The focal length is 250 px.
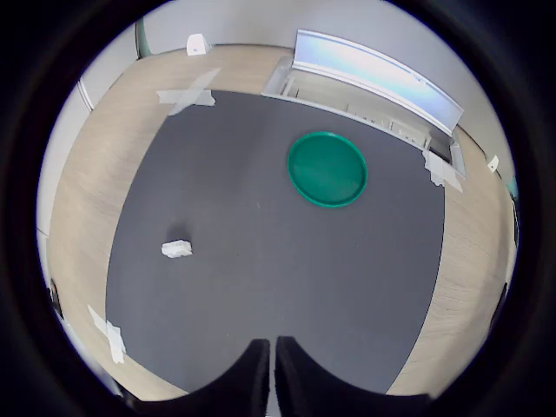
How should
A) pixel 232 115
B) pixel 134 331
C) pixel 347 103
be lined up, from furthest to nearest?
pixel 347 103, pixel 232 115, pixel 134 331

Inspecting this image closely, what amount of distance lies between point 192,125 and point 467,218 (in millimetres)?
411

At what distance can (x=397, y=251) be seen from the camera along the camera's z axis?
9.14 inches

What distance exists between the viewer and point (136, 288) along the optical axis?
0.21 m

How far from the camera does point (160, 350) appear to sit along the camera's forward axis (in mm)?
194

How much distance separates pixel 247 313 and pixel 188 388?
0.15m

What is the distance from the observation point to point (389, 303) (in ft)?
0.71

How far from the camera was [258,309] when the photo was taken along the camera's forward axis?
0.21 m

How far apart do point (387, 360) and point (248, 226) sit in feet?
0.74

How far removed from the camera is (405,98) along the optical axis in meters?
0.30

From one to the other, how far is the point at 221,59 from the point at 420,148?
0.34 metres

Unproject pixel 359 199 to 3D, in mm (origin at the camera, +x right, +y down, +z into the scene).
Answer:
(81, -17, 246)

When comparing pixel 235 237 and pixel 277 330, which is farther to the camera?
pixel 235 237

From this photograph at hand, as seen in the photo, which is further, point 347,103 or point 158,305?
point 347,103

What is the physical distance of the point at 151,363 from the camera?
0.19 m

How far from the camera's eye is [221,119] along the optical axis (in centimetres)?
26.9

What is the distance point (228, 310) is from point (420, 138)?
1.129 ft

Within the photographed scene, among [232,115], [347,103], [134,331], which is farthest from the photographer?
[347,103]

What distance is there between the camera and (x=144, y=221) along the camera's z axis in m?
0.23

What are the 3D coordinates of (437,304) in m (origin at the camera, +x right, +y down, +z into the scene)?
(0.199, 0.113, 0.215)

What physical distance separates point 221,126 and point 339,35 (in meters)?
0.23

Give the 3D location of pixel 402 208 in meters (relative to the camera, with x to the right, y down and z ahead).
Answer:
(0.137, -0.007, 0.245)
